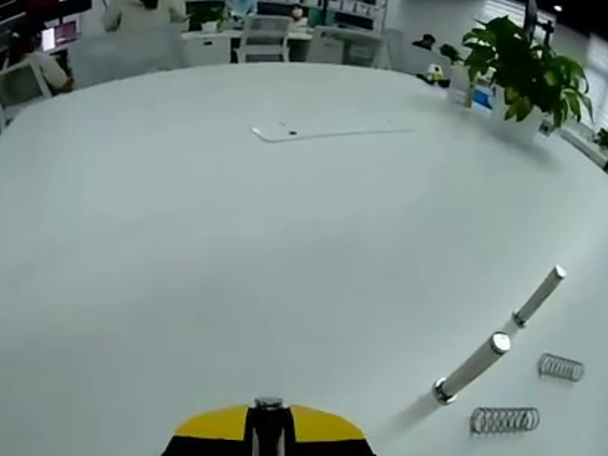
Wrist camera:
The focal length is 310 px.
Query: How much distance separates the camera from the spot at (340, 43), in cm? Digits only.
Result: 153
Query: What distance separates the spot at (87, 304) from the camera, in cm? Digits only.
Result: 17
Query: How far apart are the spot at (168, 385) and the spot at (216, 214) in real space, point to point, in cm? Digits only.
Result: 15
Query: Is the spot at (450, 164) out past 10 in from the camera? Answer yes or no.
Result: Yes.
